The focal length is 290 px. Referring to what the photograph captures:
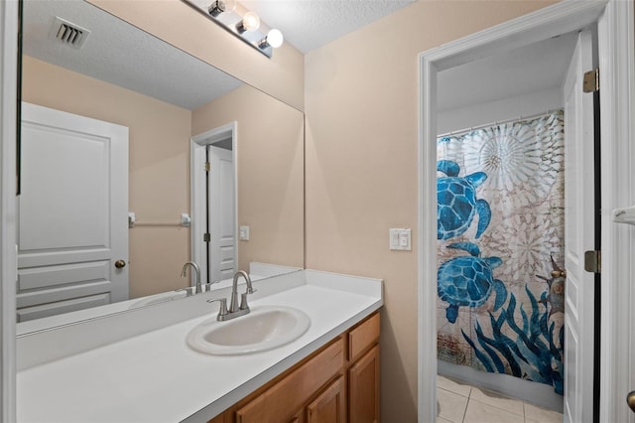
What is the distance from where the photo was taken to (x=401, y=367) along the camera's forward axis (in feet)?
4.84

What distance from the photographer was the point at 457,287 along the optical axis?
7.49 feet

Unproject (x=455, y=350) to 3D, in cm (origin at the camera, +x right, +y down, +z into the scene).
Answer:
(110, 110, 229)

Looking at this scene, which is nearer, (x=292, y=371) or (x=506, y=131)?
(x=292, y=371)

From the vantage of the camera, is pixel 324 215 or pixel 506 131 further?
pixel 506 131

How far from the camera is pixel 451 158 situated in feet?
7.83

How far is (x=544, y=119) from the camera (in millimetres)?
2020

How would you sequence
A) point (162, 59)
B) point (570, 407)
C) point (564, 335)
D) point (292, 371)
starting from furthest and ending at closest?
point (564, 335), point (570, 407), point (162, 59), point (292, 371)

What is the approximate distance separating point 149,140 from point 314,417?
1211 millimetres

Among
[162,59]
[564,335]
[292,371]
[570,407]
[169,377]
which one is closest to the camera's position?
[169,377]

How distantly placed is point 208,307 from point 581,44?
1.94 meters

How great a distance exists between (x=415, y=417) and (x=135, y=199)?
5.33 ft

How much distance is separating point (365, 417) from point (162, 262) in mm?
1178

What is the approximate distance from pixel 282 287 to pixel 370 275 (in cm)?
51

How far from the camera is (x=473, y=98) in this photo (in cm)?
227

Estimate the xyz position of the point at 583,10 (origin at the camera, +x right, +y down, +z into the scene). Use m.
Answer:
(0.99, -0.75, 1.07)

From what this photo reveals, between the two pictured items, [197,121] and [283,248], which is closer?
[197,121]

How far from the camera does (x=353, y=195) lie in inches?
64.6

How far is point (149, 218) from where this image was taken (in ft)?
3.75

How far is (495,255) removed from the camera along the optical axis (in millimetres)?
2174

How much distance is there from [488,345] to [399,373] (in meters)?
1.12

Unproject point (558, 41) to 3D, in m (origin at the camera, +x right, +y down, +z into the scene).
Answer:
(1.35, -0.95, 1.61)

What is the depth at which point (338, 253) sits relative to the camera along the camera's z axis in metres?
1.70
